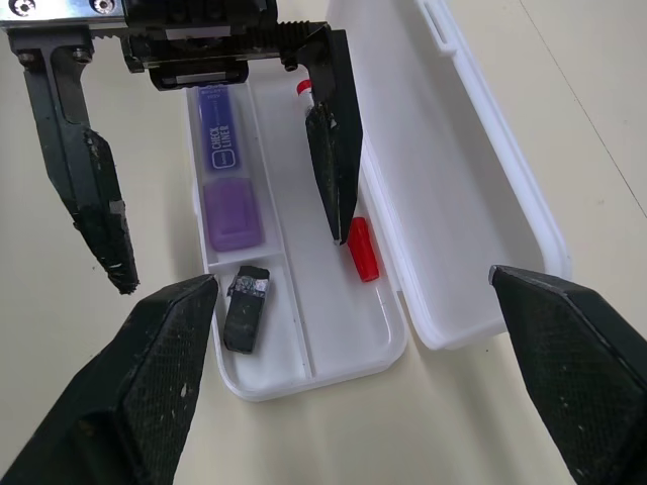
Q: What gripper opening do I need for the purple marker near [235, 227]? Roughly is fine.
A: Approx. 26mm.
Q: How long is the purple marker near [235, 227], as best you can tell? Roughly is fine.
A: Approx. 37mm.
